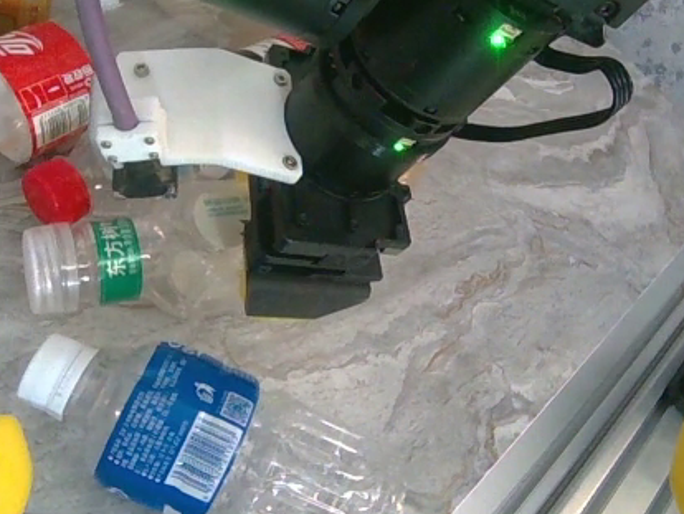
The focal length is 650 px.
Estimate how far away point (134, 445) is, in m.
0.242
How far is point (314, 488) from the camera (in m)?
0.314
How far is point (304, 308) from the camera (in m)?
0.288
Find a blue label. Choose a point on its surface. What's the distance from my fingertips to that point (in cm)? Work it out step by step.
Where the fingertips would meet: at (349, 453), depth ≈ 9.3 cm
Blue label: at (184, 423), depth ≈ 24.5 cm
Forward = object depth - fingertip depth = 24.5 - 9.3 = 15.2 cm
Right of the fingertips ≈ -6.0 cm
Down from the fingertips ≈ 4.6 cm
Distance = √(forward² + right² + down²) = √(15.2² + (-6.0)² + 4.6²) = 17.0 cm
